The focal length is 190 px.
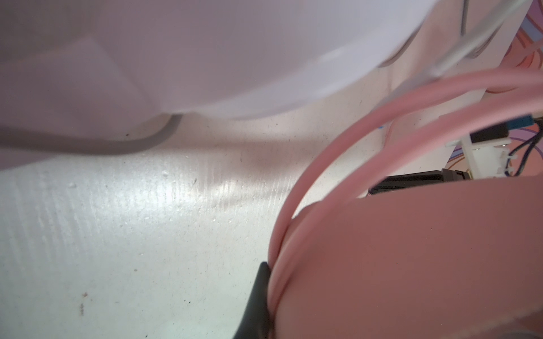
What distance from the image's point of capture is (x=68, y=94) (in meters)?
0.078

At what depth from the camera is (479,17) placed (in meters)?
0.272

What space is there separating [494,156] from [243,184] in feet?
0.819

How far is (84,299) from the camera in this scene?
115 millimetres

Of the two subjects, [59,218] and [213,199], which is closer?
[59,218]

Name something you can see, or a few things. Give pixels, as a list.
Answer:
- pink headband (323, 164)

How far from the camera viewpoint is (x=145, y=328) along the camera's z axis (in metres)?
0.151

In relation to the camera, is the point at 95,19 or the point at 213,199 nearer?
the point at 95,19

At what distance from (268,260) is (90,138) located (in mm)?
97

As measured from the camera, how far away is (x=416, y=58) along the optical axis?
0.724ft

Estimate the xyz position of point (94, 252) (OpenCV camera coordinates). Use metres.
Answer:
(-0.102, 0.046, 0.108)

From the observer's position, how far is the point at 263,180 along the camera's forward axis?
0.525 feet

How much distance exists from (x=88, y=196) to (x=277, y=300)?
0.103 metres

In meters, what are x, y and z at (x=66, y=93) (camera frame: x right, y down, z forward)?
(-0.085, -0.028, 0.078)

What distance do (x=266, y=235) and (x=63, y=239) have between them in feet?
0.466

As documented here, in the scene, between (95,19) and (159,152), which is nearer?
(95,19)

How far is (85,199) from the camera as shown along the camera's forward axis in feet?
0.314

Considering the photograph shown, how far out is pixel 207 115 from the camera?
0.371 ft
